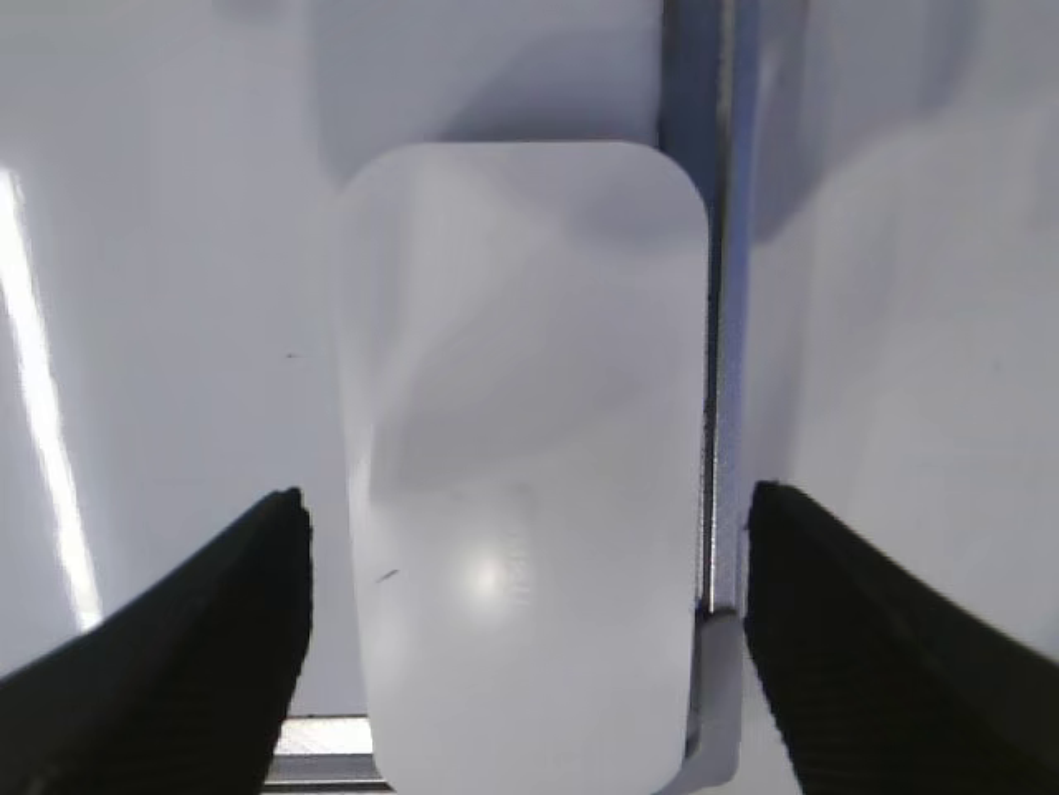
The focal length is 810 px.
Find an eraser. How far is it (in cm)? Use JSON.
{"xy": [522, 449], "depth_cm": 14.5}
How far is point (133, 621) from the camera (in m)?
0.083
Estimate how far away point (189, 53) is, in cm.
15.6
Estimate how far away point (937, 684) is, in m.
0.071
